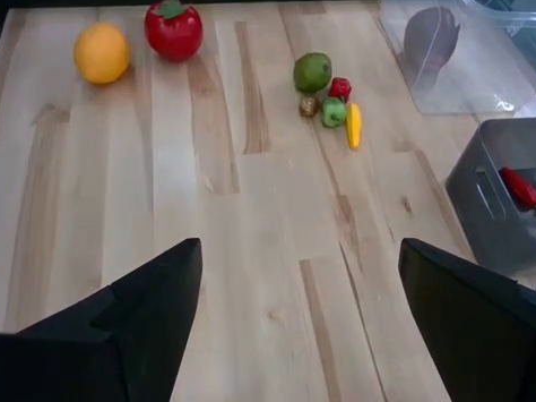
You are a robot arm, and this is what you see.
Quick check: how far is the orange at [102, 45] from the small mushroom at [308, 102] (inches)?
Around 9.4 in

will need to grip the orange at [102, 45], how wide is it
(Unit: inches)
Around 2.3 in

